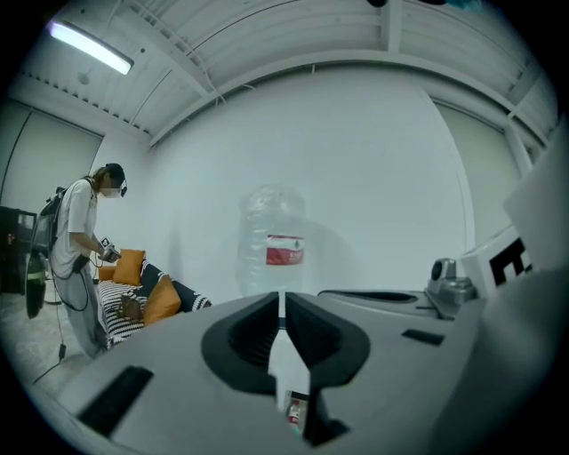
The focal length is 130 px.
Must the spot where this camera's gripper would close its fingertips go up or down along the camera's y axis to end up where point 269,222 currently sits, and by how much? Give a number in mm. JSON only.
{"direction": "up", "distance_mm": 69}

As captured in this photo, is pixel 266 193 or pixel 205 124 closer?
pixel 266 193

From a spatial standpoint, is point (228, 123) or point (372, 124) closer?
point (372, 124)

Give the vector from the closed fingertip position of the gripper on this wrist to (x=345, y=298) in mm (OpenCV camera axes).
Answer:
(52, 16, 7)

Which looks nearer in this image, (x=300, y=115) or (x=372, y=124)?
(x=372, y=124)

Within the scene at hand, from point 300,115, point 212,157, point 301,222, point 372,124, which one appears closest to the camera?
point 301,222

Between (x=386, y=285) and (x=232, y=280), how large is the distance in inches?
34.03

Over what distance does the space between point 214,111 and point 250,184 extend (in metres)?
1.301

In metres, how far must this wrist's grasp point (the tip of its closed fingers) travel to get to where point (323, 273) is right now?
0.566

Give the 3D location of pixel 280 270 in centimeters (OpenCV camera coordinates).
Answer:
(-1.4, 14.6, 43.8)

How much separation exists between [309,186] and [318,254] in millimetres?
364

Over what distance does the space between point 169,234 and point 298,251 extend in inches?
54.53

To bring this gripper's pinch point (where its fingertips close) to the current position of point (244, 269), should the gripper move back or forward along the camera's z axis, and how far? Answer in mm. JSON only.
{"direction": "forward", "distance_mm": 353}

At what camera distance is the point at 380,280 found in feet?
1.727

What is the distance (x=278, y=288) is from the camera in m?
0.440

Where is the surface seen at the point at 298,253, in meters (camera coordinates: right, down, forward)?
(0.050, 0.097, 0.483)

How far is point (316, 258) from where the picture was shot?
63.8cm

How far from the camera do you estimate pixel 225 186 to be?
919 millimetres

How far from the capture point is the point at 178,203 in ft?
3.700

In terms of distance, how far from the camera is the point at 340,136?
26.38 inches

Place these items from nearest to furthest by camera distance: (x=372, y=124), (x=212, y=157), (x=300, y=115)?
(x=372, y=124)
(x=300, y=115)
(x=212, y=157)

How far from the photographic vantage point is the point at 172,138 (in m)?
1.468

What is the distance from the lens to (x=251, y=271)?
0.445 m

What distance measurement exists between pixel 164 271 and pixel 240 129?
1600mm

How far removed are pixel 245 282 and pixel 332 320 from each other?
1.489ft

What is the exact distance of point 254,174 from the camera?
33.00 inches

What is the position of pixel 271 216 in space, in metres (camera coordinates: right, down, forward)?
(-0.044, -0.037, 0.455)
